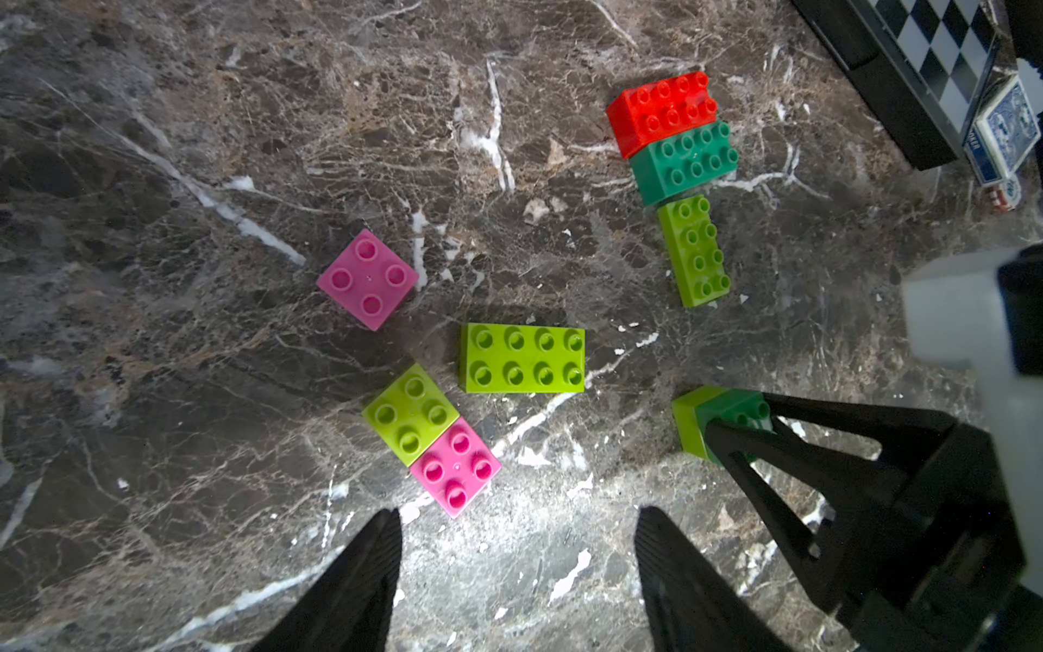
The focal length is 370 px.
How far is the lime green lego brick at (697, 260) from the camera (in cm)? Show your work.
Actual size ≈ 6.2 cm
Edges: (680, 200), (709, 301)
Size in pixels = √((709 − 680)² + (301 − 200)²) = 105 px
Distance = focal length × actual size ÷ size in pixels = 370 × 6.2 ÷ 105 = 21.8 cm
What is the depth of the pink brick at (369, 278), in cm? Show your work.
Actual size ≈ 3.1 cm
Edges: (344, 308), (392, 252)
Size in pixels = √((392 − 344)² + (308 − 252)²) = 74 px
Distance = focal length × actual size ÷ size in pixels = 370 × 3.1 ÷ 74 = 15.5 cm
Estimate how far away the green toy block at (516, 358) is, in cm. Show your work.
Actual size ≈ 6.6 cm
Edges: (460, 358), (584, 358)
Size in pixels = 584 − 460 = 124 px
Distance = focal length × actual size ÷ size in pixels = 370 × 6.6 ÷ 124 = 19.7 cm
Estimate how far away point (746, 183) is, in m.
0.27
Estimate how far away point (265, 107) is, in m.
0.17
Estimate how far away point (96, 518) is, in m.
0.14
